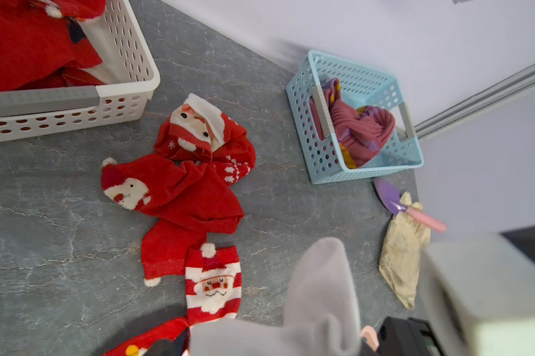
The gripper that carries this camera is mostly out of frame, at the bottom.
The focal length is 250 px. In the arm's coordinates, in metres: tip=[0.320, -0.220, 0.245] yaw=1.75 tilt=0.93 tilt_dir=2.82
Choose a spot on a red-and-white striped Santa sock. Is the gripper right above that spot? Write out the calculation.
Red-and-white striped Santa sock: at (213, 287)
Where the gripper would land: (146, 317)
Gap right in the picture ~ 0.074 m
Gap up in the picture ~ 0.031 m
Picture right, in the arm's axes = (cos(yaw), sin(yaw)) = (cos(1.75), sin(1.75)) = (-0.178, 0.984)
Picture up, in the arm's axes = (-sin(yaw), cos(yaw)) = (-0.984, -0.178)
Move = gap right * picture right + gap up * picture up = 0.074 * (-0.178, 0.984) + 0.031 * (-0.984, -0.178) = (-0.044, 0.067) m
New position = tip + move = (0.320, -0.220) + (-0.044, 0.067) = (0.276, -0.153) m
Length of the move = sqrt((-0.044)**2 + 0.067**2) = 0.080 m
Lined up (within 0.02 m)? 0.080 >= 0.02, so no
